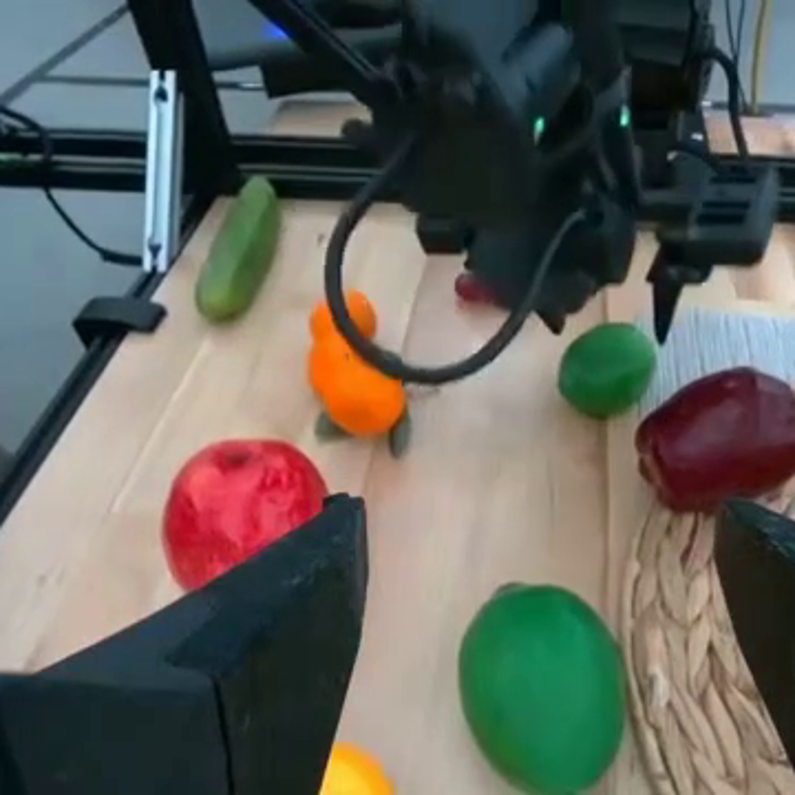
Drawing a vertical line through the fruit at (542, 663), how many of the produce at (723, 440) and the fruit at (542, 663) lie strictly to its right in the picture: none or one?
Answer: one
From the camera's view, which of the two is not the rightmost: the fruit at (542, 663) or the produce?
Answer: the fruit
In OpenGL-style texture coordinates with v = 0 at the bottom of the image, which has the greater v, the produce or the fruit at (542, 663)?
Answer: the produce
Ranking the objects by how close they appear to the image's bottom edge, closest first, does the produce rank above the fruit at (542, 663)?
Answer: no
